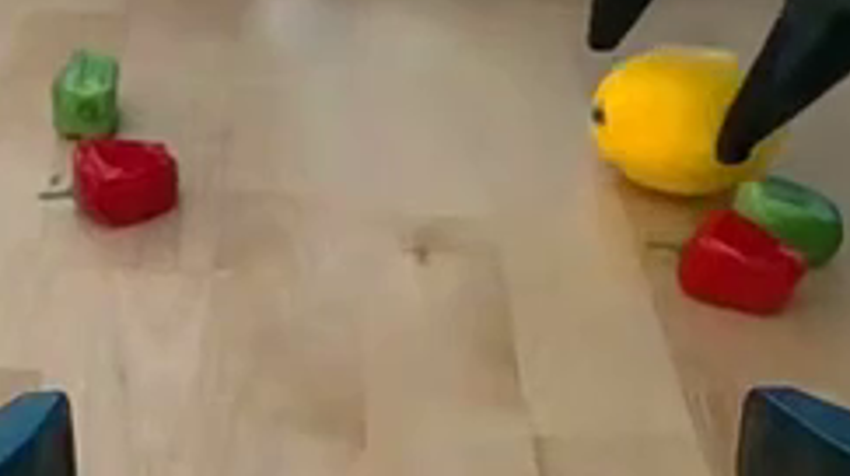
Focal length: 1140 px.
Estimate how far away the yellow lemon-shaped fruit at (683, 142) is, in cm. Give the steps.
True span ≈ 4.9 cm
Endpoints: (683, 50), (683, 194)
Span in the image = 194 − 50 = 144 px
Distance from the camera = focal length × true span / span in the image = 1140 × 4.9 / 144 = 38.8 cm
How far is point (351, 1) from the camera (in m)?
0.518
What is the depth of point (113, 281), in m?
0.361
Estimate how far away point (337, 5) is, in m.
0.514
